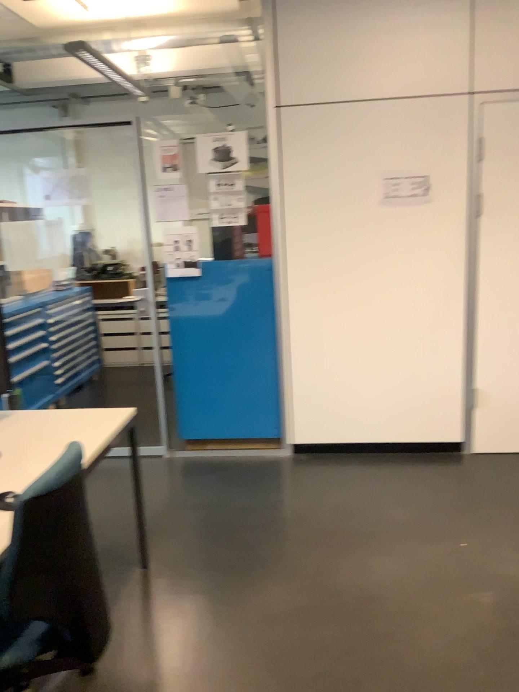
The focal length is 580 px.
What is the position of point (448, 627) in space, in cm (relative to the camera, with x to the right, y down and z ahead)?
(68, 102, 208)

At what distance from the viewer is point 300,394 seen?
142 inches

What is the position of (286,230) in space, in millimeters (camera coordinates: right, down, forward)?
(152, -670, 3393)

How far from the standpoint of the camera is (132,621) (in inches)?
86.0

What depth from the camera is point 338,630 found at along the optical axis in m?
2.09

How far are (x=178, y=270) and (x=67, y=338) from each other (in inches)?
73.0

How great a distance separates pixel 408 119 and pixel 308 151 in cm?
57

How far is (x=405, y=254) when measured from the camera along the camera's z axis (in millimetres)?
3369

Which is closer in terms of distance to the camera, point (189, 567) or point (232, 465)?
point (189, 567)

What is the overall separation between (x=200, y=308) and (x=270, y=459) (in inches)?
41.1

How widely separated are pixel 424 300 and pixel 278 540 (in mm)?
1643

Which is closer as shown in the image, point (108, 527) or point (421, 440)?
point (108, 527)

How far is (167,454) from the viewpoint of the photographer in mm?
3768

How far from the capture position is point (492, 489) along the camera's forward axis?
3076 millimetres

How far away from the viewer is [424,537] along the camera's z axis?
8.68 ft

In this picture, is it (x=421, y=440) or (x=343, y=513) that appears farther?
(x=421, y=440)

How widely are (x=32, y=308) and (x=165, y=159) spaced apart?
190 cm

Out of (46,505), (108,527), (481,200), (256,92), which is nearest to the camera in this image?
(46,505)

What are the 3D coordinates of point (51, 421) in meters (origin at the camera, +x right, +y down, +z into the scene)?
(-0.82, 0.30, 2.26)

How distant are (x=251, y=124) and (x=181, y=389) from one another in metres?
1.74

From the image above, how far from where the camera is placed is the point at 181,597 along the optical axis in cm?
231

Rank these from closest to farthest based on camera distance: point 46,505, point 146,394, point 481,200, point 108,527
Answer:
point 46,505 → point 108,527 → point 481,200 → point 146,394

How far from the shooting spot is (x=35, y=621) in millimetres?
1472
